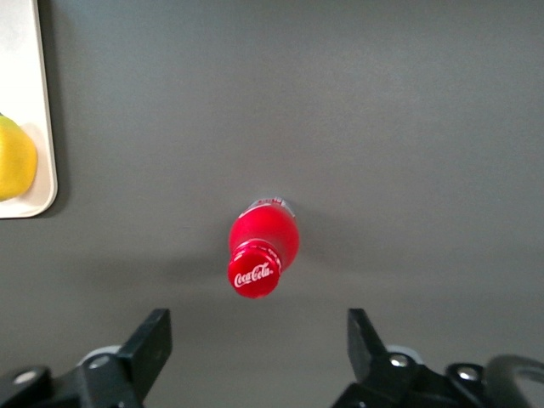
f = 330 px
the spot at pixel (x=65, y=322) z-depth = 0.360m.
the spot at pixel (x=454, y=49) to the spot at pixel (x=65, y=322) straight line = 0.504m.
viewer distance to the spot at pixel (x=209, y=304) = 0.355m.
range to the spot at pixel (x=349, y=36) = 0.326m.
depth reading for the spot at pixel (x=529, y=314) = 0.352m.
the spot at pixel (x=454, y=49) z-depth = 0.326m.
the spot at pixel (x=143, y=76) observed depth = 0.333m.
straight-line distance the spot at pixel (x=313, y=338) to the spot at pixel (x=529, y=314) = 0.235m.
